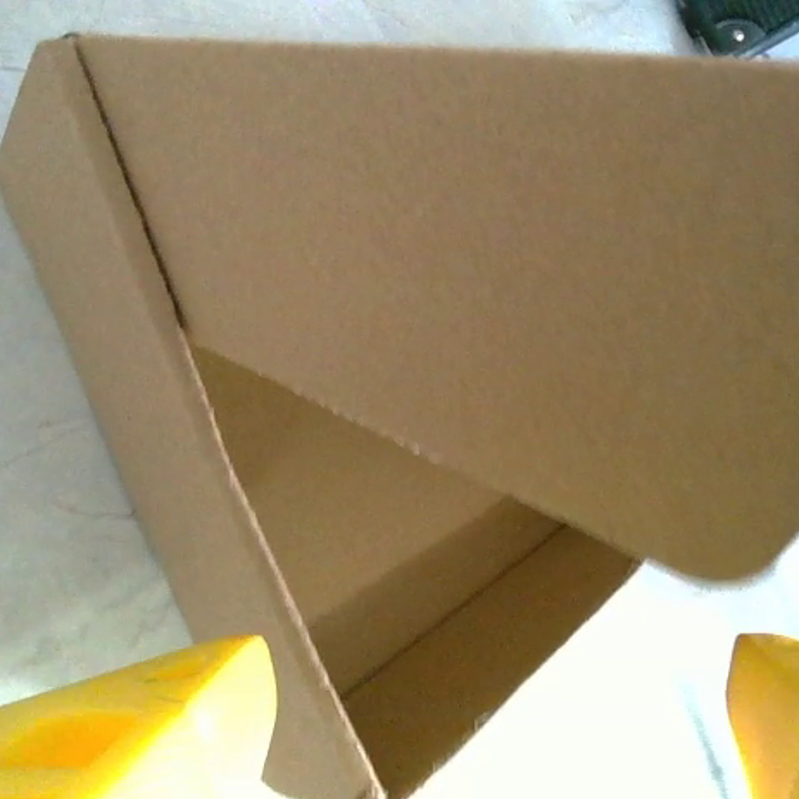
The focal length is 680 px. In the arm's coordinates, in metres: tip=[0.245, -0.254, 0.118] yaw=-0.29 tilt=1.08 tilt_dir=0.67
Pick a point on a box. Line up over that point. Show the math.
Box: pixel (447, 335)
Spot straight below the gripper: (317, 671)
Offset right in the image: about -0.025 m (as if seen from straight overhead; perspective puts the point's pixel right of the landing spot)
Offset up in the image: about 0.036 m
Image right, in the arm's axes = (cos(yaw), sin(yaw)) = (cos(-0.29), sin(-0.29)) = (0.958, -0.286)
Image up, in the arm's axes = (-sin(yaw), cos(yaw)) = (0.286, 0.958)
Move = offset right * image right + offset up * image up = -0.025 * (0.958, -0.286) + 0.036 * (0.286, 0.958) = (-0.014, 0.042) m
Target = tip + move = (0.245, -0.254) + (-0.014, 0.042) = (0.231, -0.212) m
Distance to move = sqrt((-0.014)^2 + 0.042^2) = 0.044 m
Lined up already (within 0.02 m)? 0.044 >= 0.02, so no
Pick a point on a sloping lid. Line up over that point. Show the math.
Sloping lid: pixel (644, 292)
Spot straight below the gripper: (317, 671)
Offset right in the image: about -0.024 m (as if seen from straight overhead; perspective puts the point's pixel right of the landing spot)
Offset up in the image: about 0.032 m
Image right, in the arm's axes = (cos(yaw), sin(yaw)) = (cos(-0.29), sin(-0.29)) = (0.958, -0.286)
Image up, in the arm's axes = (-sin(yaw), cos(yaw)) = (0.286, 0.958)
Move = offset right * image right + offset up * image up = -0.024 * (0.958, -0.286) + 0.032 * (0.286, 0.958) = (-0.014, 0.038) m
Target = tip + move = (0.245, -0.254) + (-0.014, 0.038) = (0.231, -0.216) m
Distance to move = sqrt((-0.014)^2 + 0.038^2) = 0.040 m
Lined up already (within 0.02 m)? 0.040 >= 0.02, so no
